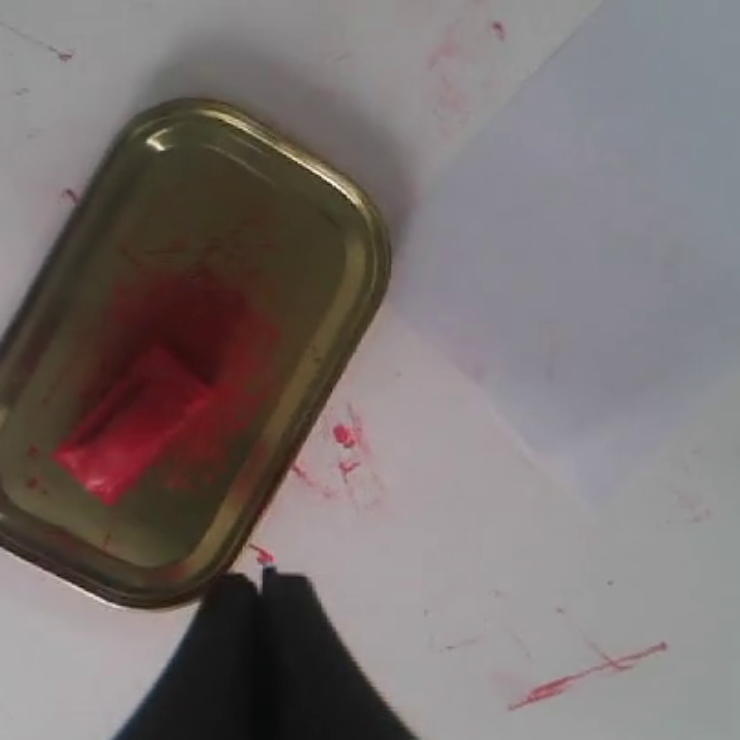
[INFO] measured fingertip distance to the white paper seen at [638, 219] (cm): 20.7
